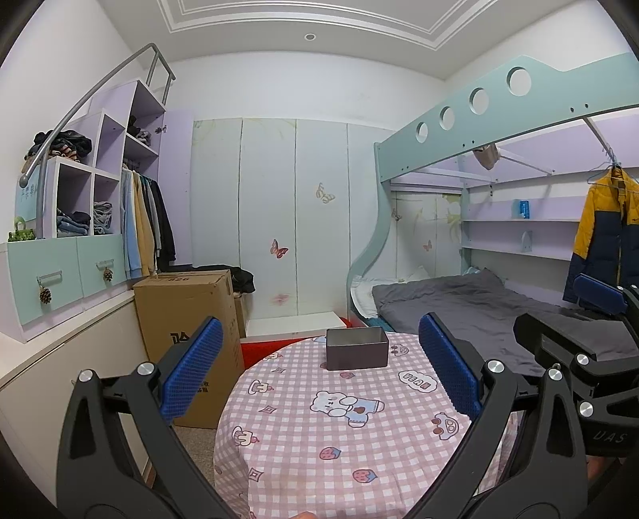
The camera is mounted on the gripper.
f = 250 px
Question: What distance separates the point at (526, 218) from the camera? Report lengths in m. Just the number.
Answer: 1.26

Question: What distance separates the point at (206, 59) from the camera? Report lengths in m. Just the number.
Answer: 1.48

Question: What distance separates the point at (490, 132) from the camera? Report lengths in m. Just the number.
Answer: 0.73

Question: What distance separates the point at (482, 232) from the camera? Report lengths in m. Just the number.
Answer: 1.82

